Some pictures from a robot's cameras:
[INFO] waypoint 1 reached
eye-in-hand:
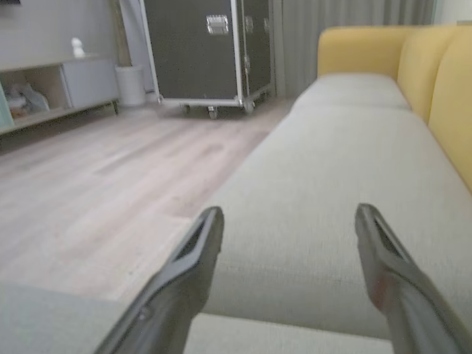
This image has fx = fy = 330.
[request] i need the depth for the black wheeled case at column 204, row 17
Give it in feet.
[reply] 7.8 ft.
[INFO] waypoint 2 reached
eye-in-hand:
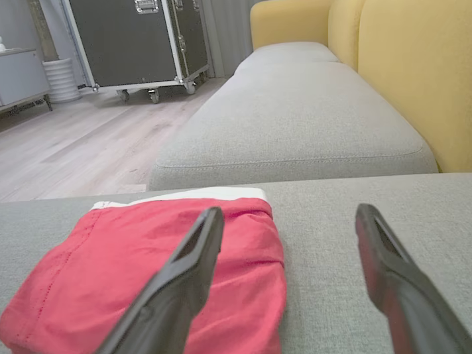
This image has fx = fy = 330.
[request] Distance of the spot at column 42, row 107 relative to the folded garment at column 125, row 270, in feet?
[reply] 10.9 ft.
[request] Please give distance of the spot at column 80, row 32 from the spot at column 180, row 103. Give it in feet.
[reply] 2.7 ft.
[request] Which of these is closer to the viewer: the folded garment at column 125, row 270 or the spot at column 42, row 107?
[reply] The folded garment at column 125, row 270.
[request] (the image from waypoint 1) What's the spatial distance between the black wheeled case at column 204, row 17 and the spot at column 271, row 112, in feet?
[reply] 2.9 ft.
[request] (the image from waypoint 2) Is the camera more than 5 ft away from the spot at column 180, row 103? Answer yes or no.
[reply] Yes.
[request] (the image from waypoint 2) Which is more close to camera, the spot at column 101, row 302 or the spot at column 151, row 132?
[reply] The spot at column 101, row 302.
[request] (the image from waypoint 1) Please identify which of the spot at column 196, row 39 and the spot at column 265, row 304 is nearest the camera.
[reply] The spot at column 265, row 304.
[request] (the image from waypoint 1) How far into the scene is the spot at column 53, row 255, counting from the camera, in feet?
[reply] 3.8 ft.
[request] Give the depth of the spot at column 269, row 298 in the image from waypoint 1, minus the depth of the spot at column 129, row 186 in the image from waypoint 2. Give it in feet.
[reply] -3.0 ft.
